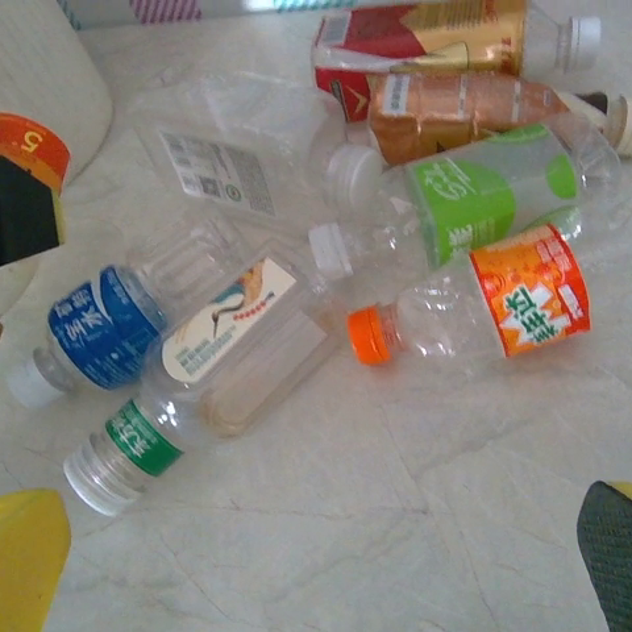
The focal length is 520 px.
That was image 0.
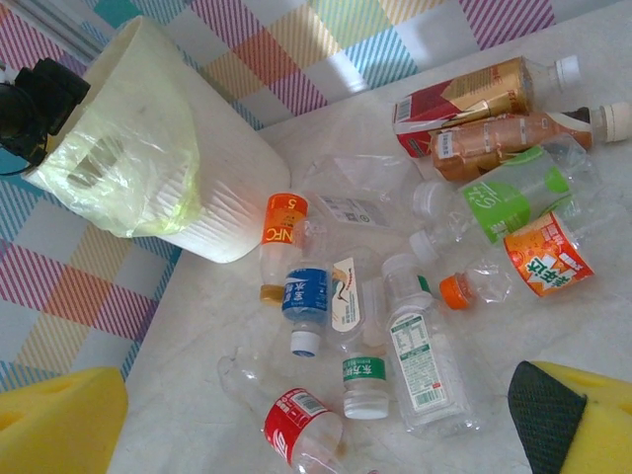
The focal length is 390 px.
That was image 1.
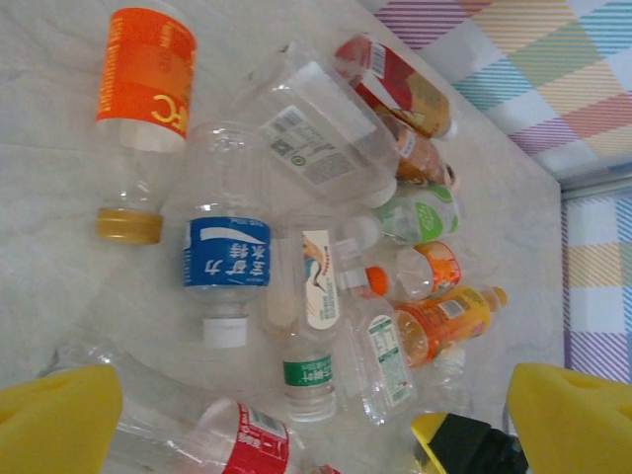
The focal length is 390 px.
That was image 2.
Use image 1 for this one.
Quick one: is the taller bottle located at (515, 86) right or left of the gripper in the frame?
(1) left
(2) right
(2)
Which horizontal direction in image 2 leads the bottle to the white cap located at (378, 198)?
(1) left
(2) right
(2)
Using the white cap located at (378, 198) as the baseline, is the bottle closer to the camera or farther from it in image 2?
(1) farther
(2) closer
(2)
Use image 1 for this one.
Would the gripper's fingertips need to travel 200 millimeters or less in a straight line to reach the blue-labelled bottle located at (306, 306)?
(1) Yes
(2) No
(2)
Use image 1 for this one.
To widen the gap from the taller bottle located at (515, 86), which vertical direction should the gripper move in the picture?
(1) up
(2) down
(2)
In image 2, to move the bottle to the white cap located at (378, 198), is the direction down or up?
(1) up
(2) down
(2)
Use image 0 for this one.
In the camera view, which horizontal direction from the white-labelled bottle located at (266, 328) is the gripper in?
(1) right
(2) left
(1)
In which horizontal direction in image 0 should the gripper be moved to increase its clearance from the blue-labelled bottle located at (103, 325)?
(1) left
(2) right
(2)
